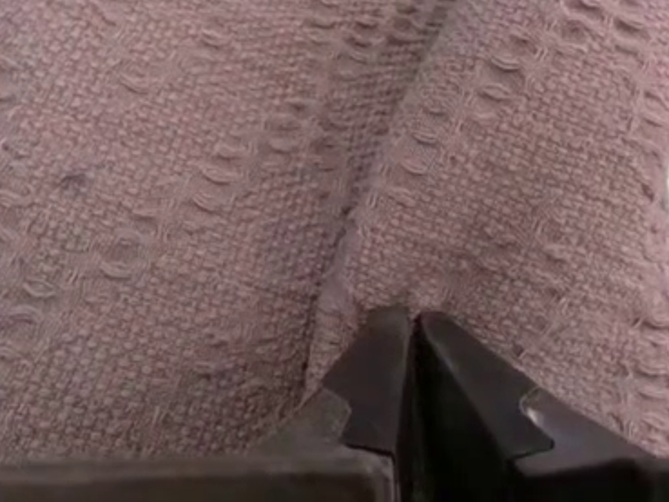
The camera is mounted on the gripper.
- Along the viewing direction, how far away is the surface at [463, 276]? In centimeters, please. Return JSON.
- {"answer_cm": 11.1}
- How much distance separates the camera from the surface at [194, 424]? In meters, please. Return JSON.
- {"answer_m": 0.114}
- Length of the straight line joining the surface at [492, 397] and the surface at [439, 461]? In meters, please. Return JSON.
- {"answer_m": 0.020}
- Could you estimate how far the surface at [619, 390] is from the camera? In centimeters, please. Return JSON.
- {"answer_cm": 11.0}
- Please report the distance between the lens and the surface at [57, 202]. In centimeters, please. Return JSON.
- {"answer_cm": 12.1}
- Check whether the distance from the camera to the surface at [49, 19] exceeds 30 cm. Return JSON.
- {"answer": false}
